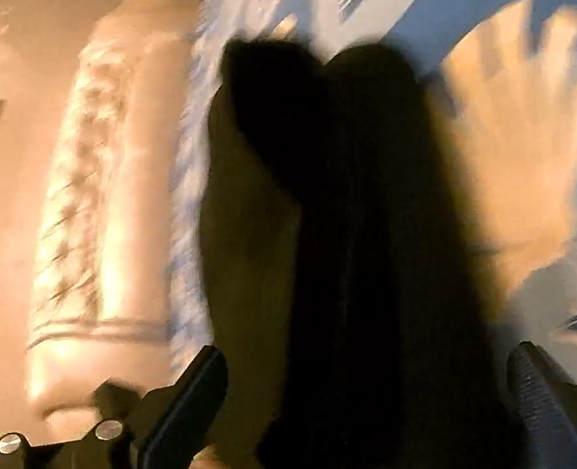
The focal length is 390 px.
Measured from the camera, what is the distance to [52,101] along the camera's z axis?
5.269 feet

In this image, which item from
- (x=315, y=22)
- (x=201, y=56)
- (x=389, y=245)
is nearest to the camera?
(x=389, y=245)

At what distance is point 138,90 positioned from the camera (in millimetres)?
1476

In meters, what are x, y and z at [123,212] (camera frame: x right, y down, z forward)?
(-0.591, -0.078, 1.307)

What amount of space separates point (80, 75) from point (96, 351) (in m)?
1.195

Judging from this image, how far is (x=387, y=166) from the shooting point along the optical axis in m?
0.136

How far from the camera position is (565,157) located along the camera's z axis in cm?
8.5

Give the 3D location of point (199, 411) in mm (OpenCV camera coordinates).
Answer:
(-25, 46, 96)

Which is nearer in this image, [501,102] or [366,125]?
[501,102]

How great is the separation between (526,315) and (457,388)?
0.030 m

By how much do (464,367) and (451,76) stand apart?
105 mm

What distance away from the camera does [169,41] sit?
1.555 metres

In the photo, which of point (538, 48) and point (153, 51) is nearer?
point (538, 48)

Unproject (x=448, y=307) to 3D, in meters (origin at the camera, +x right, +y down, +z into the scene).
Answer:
(0.048, 0.022, 0.111)

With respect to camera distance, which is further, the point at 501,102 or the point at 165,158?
the point at 165,158

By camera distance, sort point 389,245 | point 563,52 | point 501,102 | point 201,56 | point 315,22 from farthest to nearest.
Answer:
point 201,56
point 315,22
point 389,245
point 501,102
point 563,52

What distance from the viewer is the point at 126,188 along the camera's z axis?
1337 mm

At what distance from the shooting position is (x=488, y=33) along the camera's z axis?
0.112 m

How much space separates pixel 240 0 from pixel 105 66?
113.6 cm

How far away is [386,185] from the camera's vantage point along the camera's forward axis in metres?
0.134

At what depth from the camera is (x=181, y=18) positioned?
161.2cm

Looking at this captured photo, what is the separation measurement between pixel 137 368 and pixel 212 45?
0.999 m

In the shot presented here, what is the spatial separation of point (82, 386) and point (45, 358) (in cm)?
16.5
